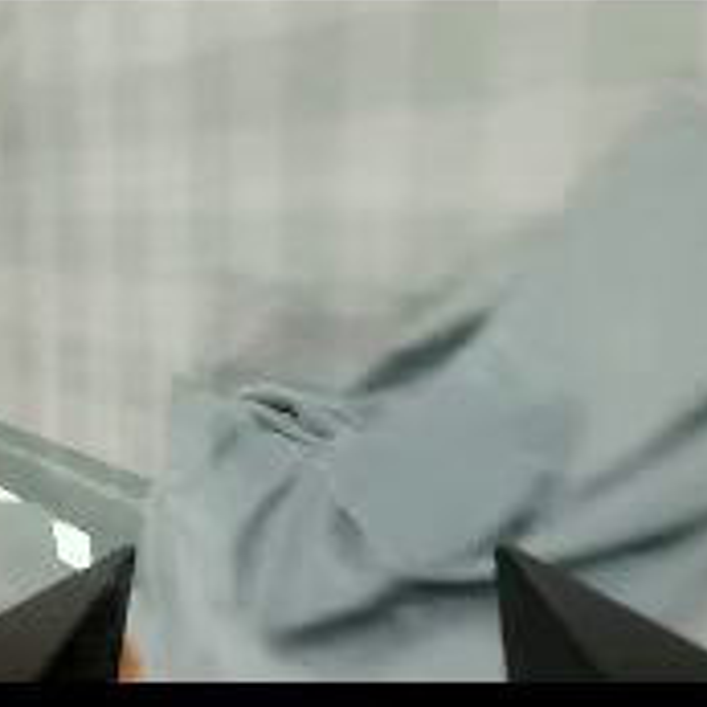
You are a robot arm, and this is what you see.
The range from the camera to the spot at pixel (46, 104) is 58.5 cm.
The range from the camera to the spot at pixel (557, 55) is 31.8 cm.
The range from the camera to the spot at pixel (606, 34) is 30.5 cm.
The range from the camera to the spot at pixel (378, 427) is 40.1 cm.
